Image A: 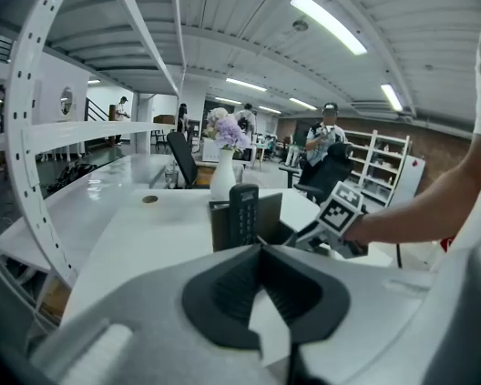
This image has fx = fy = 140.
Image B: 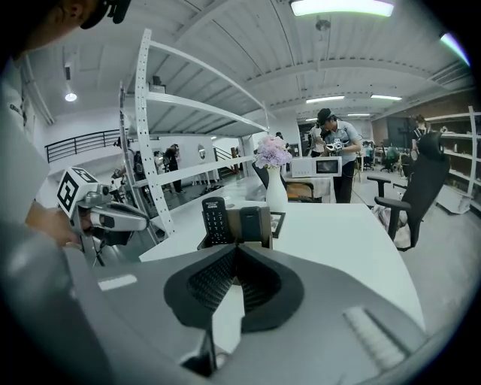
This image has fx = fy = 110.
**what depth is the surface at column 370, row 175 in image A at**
It's 3.04 meters away.

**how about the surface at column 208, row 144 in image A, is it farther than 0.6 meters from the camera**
Yep.

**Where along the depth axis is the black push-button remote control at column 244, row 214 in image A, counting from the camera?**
Close to 0.20 meters.

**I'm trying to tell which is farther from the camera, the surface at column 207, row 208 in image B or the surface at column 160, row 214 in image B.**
The surface at column 160, row 214 in image B is further away.

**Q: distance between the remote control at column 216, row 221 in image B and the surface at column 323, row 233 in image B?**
Best guess: 0.34 meters.

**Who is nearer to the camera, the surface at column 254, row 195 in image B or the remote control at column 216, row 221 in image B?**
That would be the remote control at column 216, row 221 in image B.

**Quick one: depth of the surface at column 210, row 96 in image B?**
It's roughly 1.16 meters from the lens.

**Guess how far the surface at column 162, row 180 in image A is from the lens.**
About 1.28 meters from the camera.

